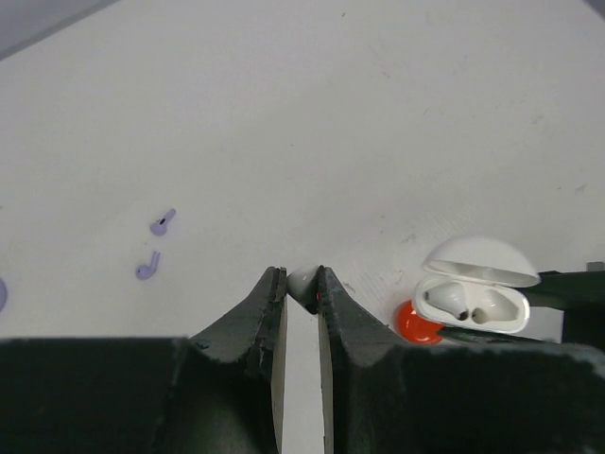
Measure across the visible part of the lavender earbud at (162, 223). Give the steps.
True span ≈ 3.2 cm
Endpoints: (153, 233), (175, 211)
Span in pixels = sqrt((175 - 153)^2 + (233 - 211)^2) = 31 px
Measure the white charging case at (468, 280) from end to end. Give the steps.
True span ≈ 4.4 cm
Endpoints: (425, 268), (524, 296)
Span in pixels = sqrt((524 - 425)^2 + (296 - 268)^2) = 103 px
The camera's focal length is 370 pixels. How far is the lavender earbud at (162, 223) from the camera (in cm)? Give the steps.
Depth = focal length * true span / span in pixels = 370 * 3.2 / 31 = 38.2 cm
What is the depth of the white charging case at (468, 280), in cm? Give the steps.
Depth = focal length * true span / span in pixels = 370 * 4.4 / 103 = 15.8 cm
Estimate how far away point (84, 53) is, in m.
0.454
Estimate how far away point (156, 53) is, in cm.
45.6
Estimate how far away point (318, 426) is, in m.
0.354
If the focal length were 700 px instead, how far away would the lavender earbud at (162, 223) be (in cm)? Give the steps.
Depth = focal length * true span / span in pixels = 700 * 3.2 / 31 = 72.3 cm
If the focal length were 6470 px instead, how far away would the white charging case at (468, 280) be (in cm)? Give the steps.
Depth = focal length * true span / span in pixels = 6470 * 4.4 / 103 = 276.4 cm
